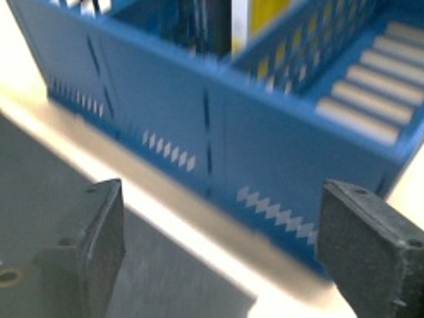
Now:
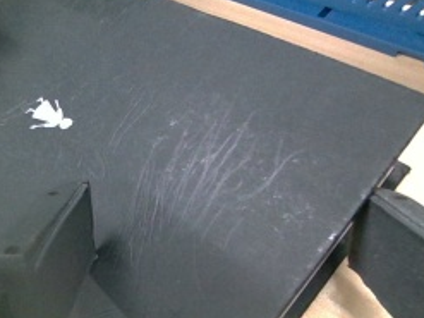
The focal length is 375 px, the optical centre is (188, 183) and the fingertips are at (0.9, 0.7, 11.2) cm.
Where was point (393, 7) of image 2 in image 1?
[249, 208]
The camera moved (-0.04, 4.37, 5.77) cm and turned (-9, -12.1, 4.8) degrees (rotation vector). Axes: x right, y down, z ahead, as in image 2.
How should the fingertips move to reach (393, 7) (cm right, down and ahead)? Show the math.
Match in image 1: (249, 208)
Lens distortion: small
With the camera's turn undone = (249, 208) rotated by (9, 12.1, -4.8) degrees = (334, 140)
Parallax in y = 140 − 7 = 133 px
Pixels from centre = 140 − 183 = -43 px
Depth = (focal length × move down − pixels from centre × move ahead) / parallax = (375 × 4.37 − (-43) × 5.77) / 133 = (1638.75 − (-248.11)) / 133 = 1886.86 / 133 = 14.2 cm
Right of the camera = (x − centre x) × depth / focal length = (393 − 188) × 14.2 / 375 = 7.8 cm
Down from the camera = (y − centre y) × depth / focal length = (7 − 183) × 14.2 / 375 = -6.7 cm
From the fingertips = (right, down, depth) − fingertips = (7.8, -6.7, 14.2) − (0.9, 0.7, 11.2) = (6.9, -7.4, 3.0) cm
Between the fingers? no
